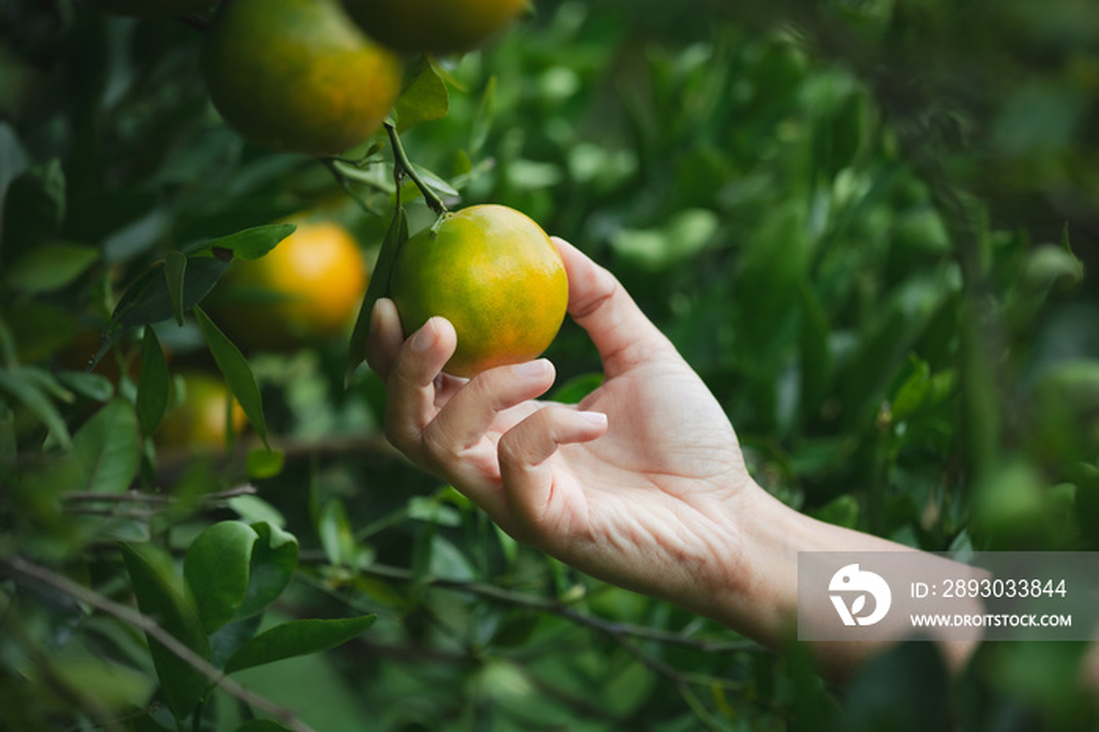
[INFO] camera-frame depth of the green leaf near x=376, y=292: 21.0 in
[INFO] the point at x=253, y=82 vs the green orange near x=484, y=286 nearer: The point at x=253, y=82
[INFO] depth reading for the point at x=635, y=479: 25.5 in
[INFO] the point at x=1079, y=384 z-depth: 15.2 in
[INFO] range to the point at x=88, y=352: 27.0 in
